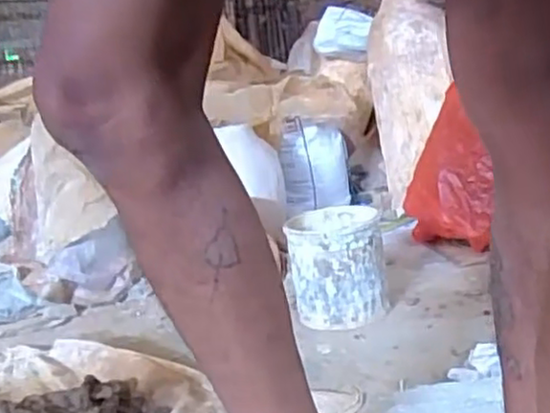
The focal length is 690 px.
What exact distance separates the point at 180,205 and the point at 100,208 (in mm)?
1069

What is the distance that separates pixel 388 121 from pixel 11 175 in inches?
39.46

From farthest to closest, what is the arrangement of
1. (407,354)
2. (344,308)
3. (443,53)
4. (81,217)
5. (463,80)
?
1. (443,53)
2. (81,217)
3. (344,308)
4. (407,354)
5. (463,80)

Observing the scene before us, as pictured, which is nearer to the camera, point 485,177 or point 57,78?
point 57,78

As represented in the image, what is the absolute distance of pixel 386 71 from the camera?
1.938 meters

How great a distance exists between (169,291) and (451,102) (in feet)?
3.440

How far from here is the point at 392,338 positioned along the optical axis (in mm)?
1121

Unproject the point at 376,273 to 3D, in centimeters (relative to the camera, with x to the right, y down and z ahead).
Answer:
(18.0, 11.9, 120.7)

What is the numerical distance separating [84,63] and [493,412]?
0.549 meters

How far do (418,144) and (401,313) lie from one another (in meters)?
0.737

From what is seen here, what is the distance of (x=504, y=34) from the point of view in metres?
0.333

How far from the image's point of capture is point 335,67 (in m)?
2.205

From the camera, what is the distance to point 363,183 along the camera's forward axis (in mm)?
2148

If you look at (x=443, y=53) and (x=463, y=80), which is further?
(x=443, y=53)

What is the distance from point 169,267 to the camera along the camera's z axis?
1.777 ft

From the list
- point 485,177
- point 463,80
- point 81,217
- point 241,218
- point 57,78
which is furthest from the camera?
point 81,217

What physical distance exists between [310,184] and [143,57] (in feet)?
4.837

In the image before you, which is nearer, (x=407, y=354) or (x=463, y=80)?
(x=463, y=80)

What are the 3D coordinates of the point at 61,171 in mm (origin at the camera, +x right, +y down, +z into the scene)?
(-476, -79, 1564)

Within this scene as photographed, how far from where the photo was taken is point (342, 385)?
103.6 centimetres

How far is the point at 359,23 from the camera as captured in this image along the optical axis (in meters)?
2.177

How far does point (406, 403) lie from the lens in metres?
0.771

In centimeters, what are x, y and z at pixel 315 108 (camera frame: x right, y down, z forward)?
(10.7, -25.9, 182.0)
